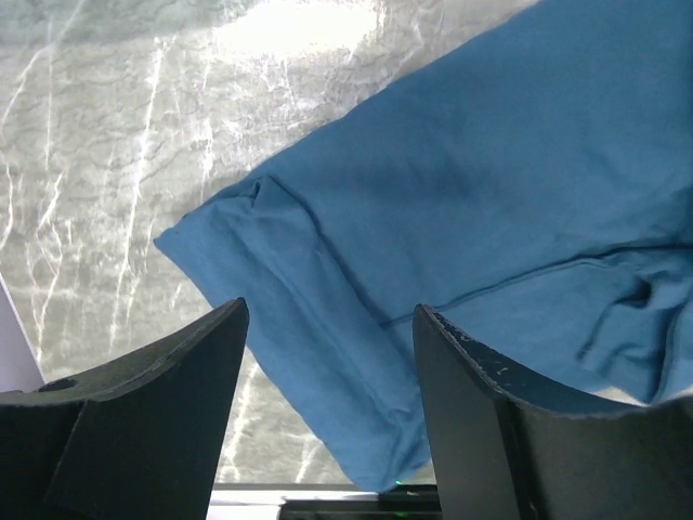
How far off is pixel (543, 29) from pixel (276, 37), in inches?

5.0 in.

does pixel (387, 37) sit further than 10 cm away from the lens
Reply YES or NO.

YES.

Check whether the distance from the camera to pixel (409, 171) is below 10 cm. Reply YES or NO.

NO.

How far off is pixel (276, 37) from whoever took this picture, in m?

0.206 m.

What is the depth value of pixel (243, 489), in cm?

34.3 cm.

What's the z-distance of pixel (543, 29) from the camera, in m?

0.199 m.

